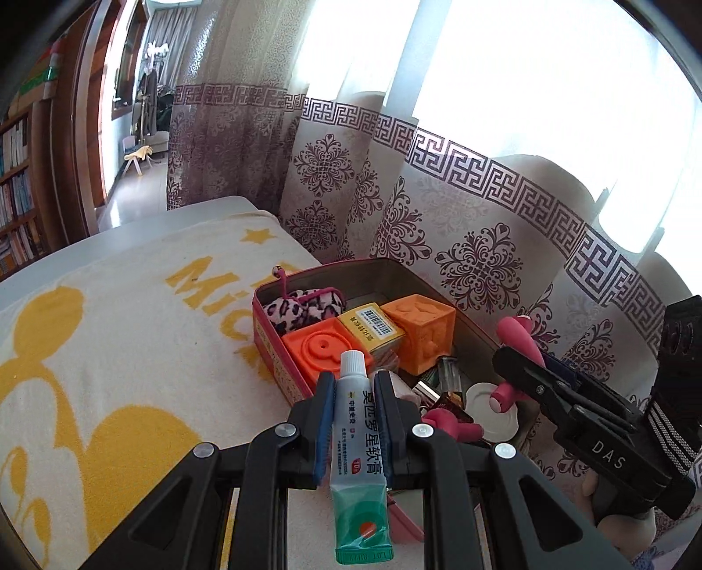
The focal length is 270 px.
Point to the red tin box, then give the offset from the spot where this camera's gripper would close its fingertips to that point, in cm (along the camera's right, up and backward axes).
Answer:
(267,346), offset (-7.2, 0.4, -8.3)

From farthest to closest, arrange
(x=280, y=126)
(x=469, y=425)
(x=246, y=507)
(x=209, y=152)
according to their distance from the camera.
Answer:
(x=280, y=126) > (x=209, y=152) > (x=469, y=425) > (x=246, y=507)

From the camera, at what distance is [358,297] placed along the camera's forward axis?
33.1 cm

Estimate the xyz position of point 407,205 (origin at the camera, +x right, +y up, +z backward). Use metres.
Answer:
(0.063, 0.125, -0.306)

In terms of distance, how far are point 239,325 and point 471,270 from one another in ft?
0.998

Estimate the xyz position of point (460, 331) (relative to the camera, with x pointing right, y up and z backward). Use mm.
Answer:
(111, -24, -270)

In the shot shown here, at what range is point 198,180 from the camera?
467 mm

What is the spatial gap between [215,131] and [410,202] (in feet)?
1.385

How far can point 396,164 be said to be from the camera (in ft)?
1.178

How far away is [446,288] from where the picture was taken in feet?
1.233

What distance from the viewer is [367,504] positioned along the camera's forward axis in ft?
0.284

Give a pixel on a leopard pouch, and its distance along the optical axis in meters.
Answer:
(303, 307), 0.249 meters

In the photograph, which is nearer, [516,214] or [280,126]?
[516,214]

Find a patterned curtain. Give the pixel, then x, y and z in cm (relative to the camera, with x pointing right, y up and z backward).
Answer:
[482, 245], at (16.8, 8.3, -32.0)

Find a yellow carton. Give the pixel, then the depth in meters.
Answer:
(371,324), 0.229 meters

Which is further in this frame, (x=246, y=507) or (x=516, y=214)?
(x=516, y=214)

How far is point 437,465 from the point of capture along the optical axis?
2.46 inches

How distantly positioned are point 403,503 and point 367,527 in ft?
0.366

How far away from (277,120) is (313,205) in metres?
0.221

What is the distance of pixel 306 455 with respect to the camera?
72mm

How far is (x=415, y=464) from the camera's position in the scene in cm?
6.9
